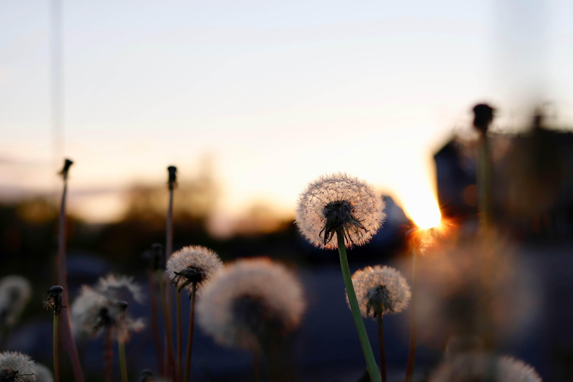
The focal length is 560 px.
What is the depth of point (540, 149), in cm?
23.5
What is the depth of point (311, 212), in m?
0.301
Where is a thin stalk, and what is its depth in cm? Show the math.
Location: (156, 325)
Edges: (150, 271), (163, 376)
Apparent span = sqrt((163 - 150)^2 + (376 - 271)^2) = 106 px
True span: about 7.1 cm
Depth = focal length * true span / apparent span = 560 * 7.1 / 106 = 37.5 cm
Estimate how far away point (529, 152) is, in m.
0.235
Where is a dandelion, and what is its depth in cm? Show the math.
Location: (339, 211)
Edges: (296, 213), (384, 207)
Apparent span = sqrt((384 - 296)^2 + (213 - 207)^2) = 88 px
True span: about 4.6 cm
Depth = focal length * true span / apparent span = 560 * 4.6 / 88 = 29.3 cm
